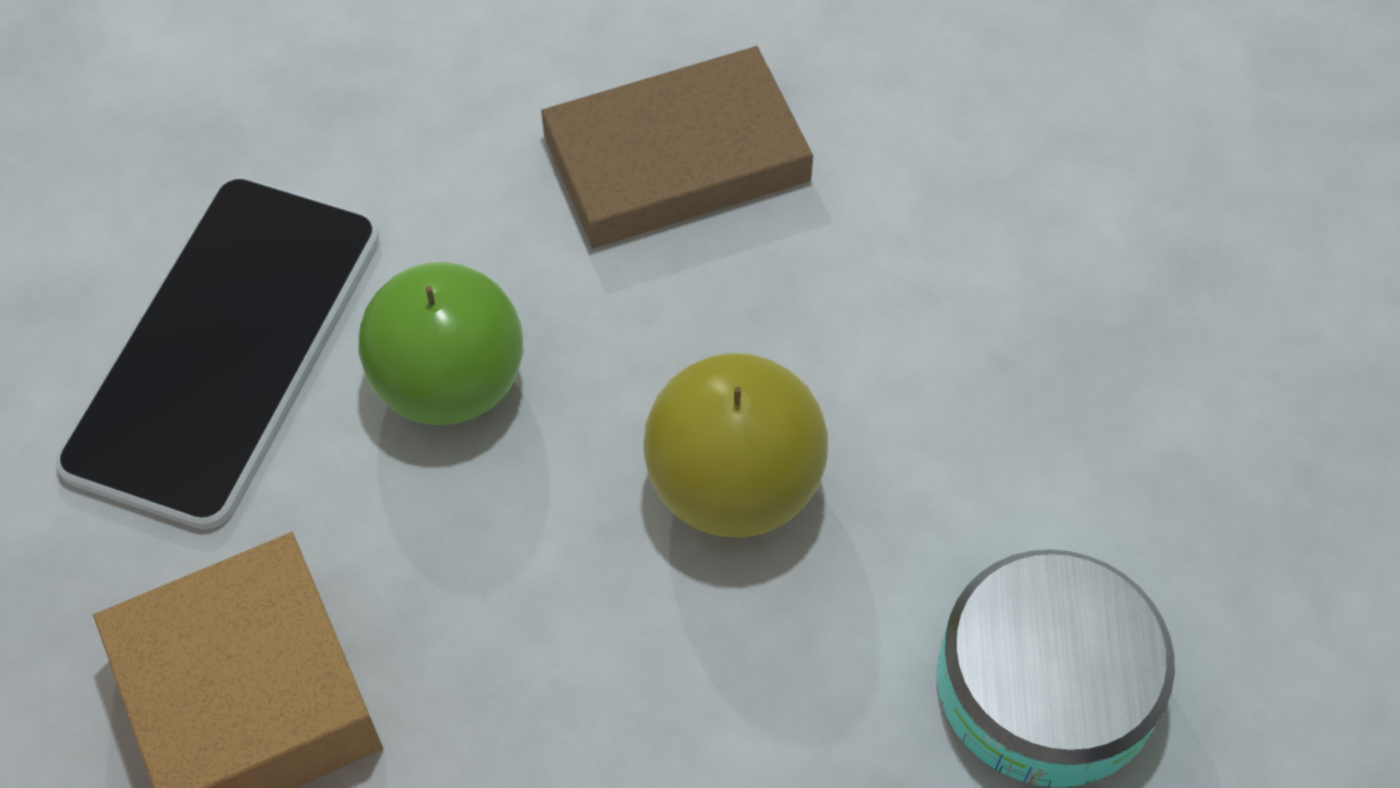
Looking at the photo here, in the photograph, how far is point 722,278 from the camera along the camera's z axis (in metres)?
0.820

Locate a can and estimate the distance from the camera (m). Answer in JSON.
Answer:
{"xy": [1054, 668], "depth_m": 0.692}

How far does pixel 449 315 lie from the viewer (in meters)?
0.739

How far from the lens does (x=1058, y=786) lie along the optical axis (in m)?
0.700

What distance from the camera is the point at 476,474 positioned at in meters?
0.772

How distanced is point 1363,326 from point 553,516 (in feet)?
1.163

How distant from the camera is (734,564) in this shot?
2.466 feet

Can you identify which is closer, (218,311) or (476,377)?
(476,377)

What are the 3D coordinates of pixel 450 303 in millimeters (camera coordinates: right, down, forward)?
(-98, -36, 741)

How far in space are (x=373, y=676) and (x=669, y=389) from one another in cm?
15.9

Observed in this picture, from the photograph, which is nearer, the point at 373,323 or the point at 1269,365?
the point at 373,323

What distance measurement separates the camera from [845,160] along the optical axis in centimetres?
85.1

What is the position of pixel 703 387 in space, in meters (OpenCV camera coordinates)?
(0.001, -0.002, 0.717)

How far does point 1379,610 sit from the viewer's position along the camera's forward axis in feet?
2.434

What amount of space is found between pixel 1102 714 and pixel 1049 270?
21.9 cm

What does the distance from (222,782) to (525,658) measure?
0.124m

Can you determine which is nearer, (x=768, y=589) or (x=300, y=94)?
(x=768, y=589)

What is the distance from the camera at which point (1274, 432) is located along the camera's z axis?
782mm
